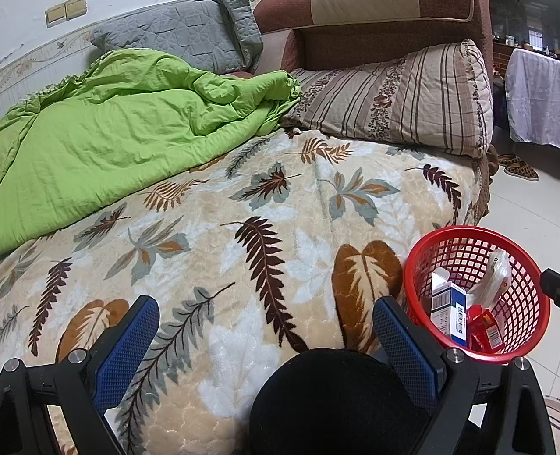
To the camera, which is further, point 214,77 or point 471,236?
point 214,77

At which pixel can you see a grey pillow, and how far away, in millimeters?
(180, 34), 763 millimeters

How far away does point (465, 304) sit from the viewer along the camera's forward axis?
28.9 centimetres

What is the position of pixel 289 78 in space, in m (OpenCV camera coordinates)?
(0.033, -0.453, 0.731)

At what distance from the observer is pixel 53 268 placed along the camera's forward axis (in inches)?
15.06

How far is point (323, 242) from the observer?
355mm

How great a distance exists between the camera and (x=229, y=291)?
1.013ft

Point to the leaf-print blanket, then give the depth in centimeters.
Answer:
(224, 236), 40.3 centimeters

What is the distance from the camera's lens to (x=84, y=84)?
26.51 inches

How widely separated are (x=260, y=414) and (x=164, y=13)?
1146 millimetres

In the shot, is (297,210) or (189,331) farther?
(297,210)

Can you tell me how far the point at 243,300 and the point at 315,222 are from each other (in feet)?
0.523

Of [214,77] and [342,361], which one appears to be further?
[214,77]

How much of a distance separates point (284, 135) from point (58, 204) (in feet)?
2.112

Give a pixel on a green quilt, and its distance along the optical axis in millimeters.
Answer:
(93, 135), 599 millimeters

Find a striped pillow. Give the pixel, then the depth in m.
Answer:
(399,100), 0.566 m

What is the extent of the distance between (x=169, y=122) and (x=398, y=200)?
26.12 inches

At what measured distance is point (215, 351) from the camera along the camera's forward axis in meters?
0.247

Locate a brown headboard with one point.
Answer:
[377, 18]

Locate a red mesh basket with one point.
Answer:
(532, 277)

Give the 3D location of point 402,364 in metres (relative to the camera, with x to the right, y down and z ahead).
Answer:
(0.045, 0.050, 0.082)

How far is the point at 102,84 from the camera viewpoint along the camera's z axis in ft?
2.221

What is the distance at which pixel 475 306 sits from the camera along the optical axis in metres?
0.279
